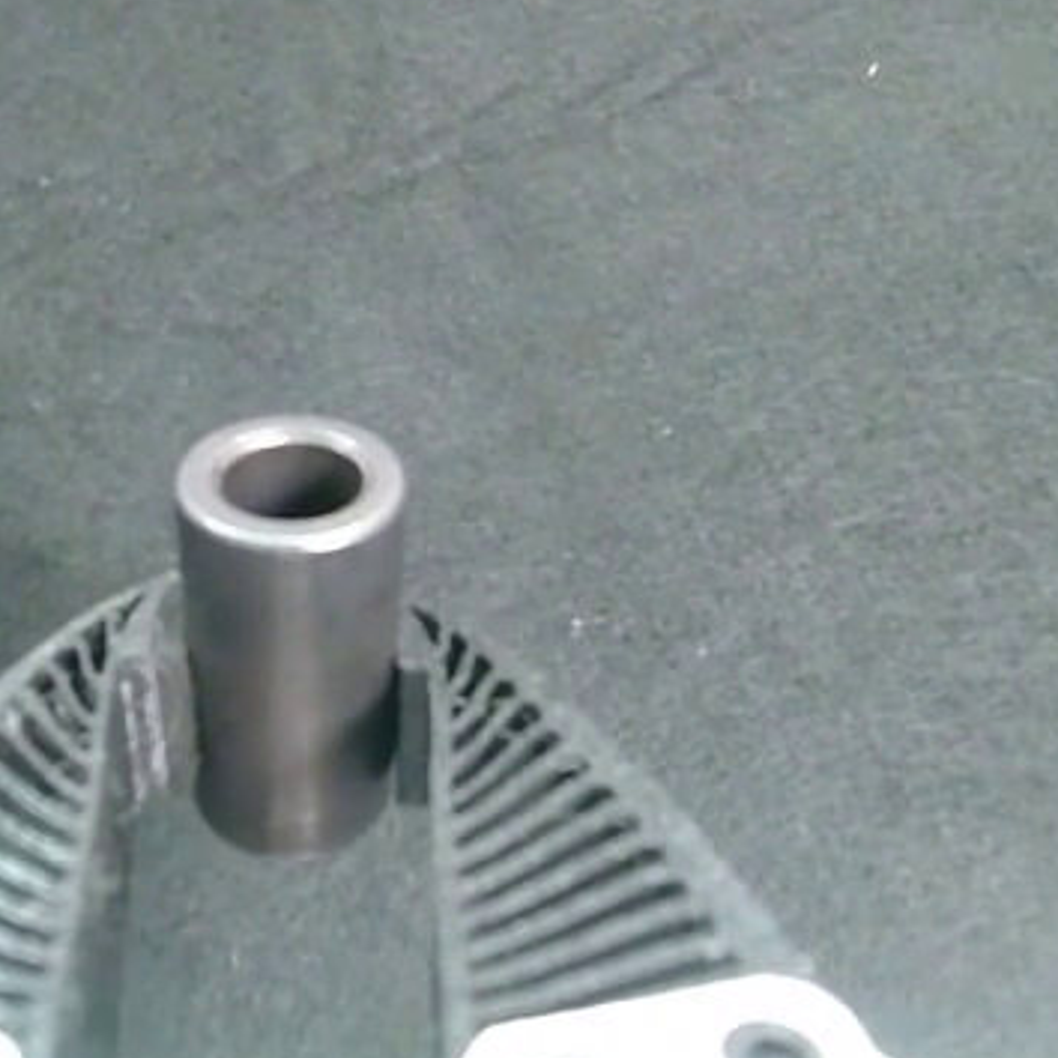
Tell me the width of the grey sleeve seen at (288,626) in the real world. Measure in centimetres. Close to 1.9 centimetres.
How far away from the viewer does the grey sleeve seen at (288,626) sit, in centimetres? About 11.4 centimetres from the camera.
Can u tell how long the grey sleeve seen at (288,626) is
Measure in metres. It's 0.042 metres long.
